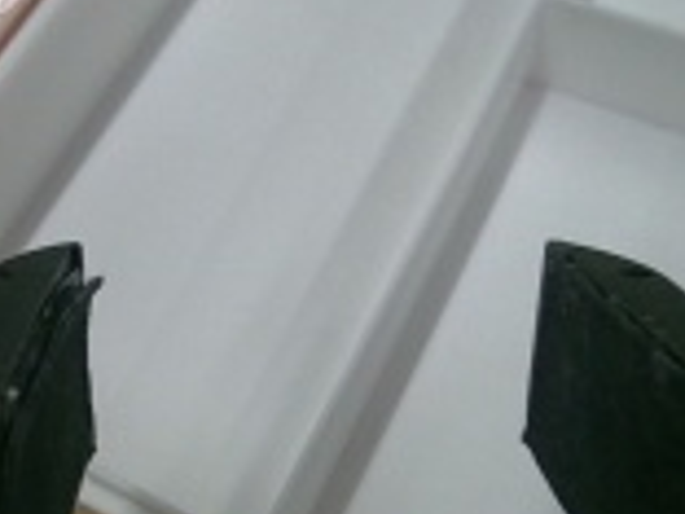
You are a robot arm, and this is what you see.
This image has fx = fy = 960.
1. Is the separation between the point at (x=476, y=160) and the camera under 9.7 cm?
Nope.
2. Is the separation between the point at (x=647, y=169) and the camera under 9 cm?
Nope.
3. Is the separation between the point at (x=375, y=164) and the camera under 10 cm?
Nope.
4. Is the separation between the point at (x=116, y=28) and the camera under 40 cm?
Yep.
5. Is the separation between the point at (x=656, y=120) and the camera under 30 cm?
Yep.
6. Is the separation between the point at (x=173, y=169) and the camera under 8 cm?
Nope.
